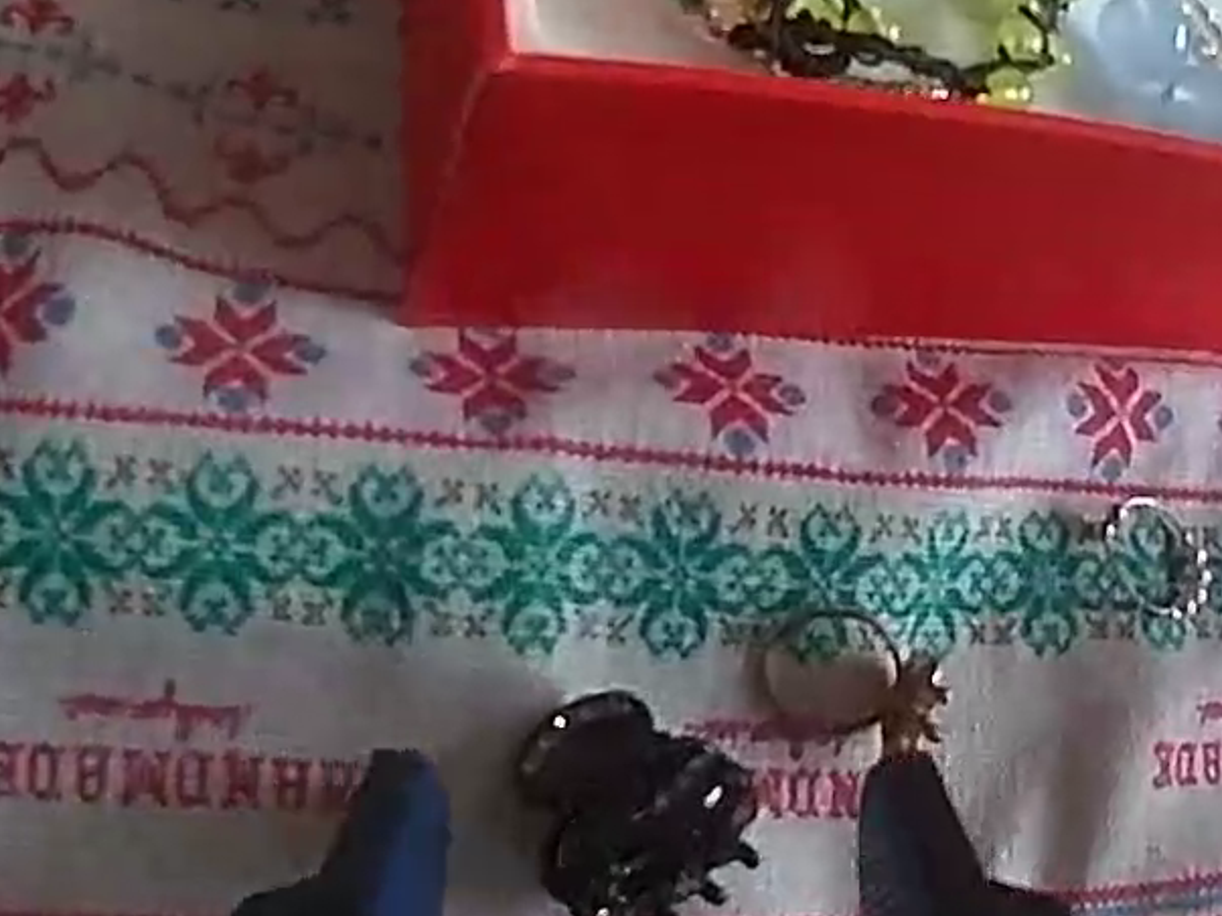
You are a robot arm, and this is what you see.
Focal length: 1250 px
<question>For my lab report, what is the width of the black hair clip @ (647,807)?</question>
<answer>Somewhere near 2.7cm.</answer>
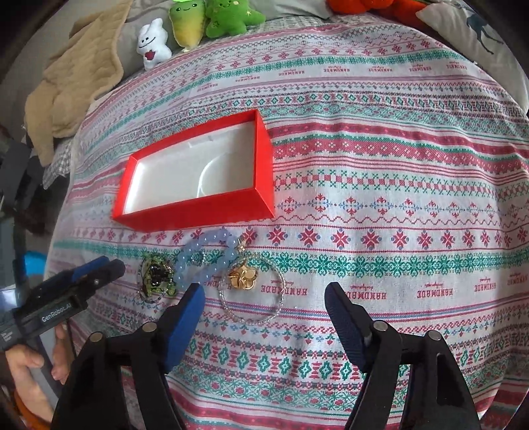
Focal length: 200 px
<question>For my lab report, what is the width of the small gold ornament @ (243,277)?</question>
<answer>Somewhere near 2.6cm.</answer>
